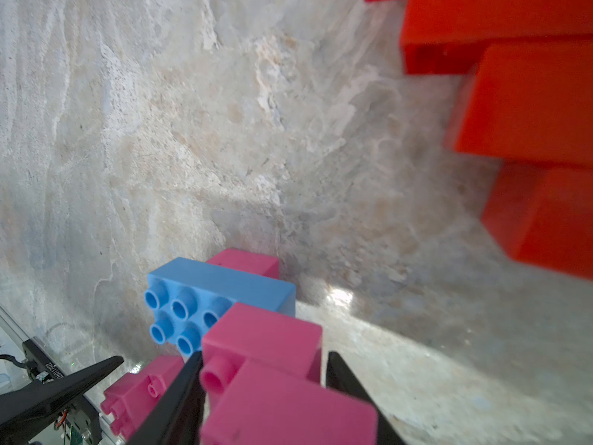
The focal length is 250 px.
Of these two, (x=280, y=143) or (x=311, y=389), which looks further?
(x=280, y=143)

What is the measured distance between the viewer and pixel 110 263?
19.1cm

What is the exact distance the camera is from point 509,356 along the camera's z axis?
0.09m

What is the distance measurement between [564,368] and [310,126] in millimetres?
112

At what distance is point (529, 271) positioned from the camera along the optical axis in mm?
86

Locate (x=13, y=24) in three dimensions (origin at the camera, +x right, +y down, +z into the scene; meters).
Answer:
(-0.217, -0.142, 0.168)

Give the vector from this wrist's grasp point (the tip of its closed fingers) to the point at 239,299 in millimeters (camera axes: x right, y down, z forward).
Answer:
(-11, -24, -5)

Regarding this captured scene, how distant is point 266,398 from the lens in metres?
0.06

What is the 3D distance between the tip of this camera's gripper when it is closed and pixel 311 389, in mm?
36

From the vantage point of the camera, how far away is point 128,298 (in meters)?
0.19

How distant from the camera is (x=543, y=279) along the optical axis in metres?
0.09

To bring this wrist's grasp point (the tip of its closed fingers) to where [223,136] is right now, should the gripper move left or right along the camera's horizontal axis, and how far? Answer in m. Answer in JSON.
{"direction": "left", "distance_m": 0.026}

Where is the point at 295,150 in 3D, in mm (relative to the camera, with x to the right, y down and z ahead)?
(-1, -28, 105)

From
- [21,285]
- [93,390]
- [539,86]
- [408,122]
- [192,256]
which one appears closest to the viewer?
[539,86]

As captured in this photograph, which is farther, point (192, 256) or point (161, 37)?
point (192, 256)

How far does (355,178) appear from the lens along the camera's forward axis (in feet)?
0.33

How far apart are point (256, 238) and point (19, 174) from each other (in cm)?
28.7

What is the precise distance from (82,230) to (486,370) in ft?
0.91

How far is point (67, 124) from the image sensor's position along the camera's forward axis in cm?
17.0

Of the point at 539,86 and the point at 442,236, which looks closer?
the point at 539,86

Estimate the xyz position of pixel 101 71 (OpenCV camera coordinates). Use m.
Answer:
(-0.120, -0.087, 0.141)

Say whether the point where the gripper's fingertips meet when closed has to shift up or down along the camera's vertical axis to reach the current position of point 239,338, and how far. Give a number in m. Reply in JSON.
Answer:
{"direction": "up", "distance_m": 0.019}

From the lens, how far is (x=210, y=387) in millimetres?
70

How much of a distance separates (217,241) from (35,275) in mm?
317

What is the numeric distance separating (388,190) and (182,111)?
0.346ft

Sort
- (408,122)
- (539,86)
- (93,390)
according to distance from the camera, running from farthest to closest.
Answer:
(93,390) → (408,122) → (539,86)
